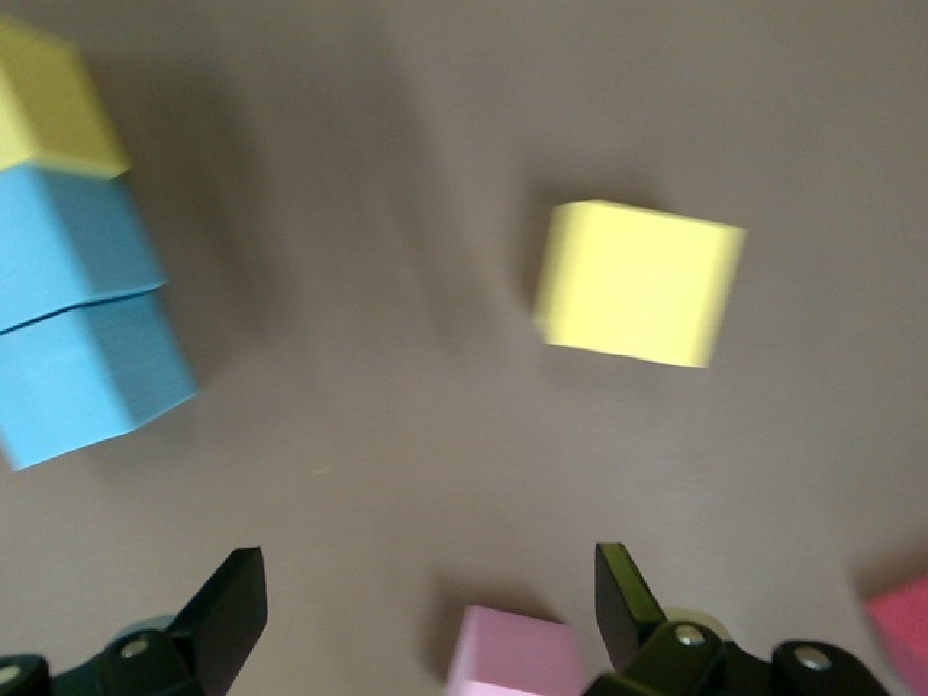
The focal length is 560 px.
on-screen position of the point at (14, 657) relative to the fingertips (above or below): below
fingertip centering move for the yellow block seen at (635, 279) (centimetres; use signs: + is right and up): (8.1, 8.1)
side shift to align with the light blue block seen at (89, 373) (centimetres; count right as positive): -15.5
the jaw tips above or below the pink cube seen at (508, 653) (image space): above
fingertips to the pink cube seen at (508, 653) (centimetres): 16.7
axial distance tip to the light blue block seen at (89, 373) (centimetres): 8.8
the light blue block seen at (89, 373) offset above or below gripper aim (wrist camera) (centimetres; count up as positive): 4.0
